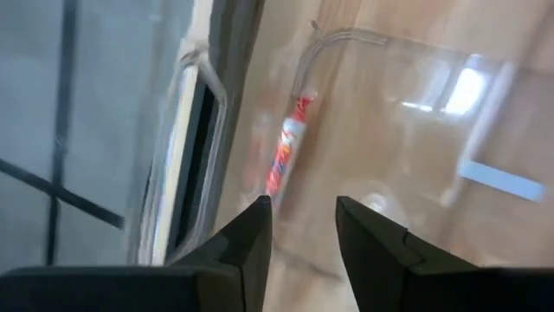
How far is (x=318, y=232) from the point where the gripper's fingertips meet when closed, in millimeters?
73

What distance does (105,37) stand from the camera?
19.0 centimetres

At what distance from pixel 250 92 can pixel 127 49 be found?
9.1 cm

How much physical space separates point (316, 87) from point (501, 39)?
0.09 metres

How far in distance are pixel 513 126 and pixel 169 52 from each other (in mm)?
196

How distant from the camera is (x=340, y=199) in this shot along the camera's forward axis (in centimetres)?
10.4

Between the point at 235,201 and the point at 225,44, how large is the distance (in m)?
0.10

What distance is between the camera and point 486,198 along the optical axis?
14.8 cm

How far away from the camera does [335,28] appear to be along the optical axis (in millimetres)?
149

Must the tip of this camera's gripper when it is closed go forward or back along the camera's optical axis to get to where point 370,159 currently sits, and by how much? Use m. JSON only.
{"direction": "forward", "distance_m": 0.049}

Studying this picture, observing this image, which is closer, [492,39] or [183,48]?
[492,39]

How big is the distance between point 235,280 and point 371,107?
0.13 metres

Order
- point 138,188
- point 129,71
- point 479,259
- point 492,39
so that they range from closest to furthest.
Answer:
1. point 492,39
2. point 479,259
3. point 129,71
4. point 138,188

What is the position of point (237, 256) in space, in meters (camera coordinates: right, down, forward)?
(-0.009, 0.021, 0.062)

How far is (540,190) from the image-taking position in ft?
0.46

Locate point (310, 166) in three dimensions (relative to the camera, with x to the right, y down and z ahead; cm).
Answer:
(1.8, 0.5, 16.8)

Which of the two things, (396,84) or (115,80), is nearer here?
(396,84)

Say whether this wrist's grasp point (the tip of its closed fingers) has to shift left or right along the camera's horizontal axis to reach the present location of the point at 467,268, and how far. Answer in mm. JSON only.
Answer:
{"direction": "right", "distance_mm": 27}

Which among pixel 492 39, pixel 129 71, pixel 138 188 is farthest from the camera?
pixel 138 188

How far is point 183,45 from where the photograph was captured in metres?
0.17

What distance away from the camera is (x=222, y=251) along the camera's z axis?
64 millimetres

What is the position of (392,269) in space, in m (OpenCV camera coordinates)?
(0.026, 0.025, 0.063)

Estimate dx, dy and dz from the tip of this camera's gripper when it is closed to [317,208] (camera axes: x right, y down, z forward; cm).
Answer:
(1.3, 1.2, 6.3)

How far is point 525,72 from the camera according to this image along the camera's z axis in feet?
0.43

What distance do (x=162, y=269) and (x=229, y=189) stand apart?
0.496ft

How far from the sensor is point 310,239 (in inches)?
7.01
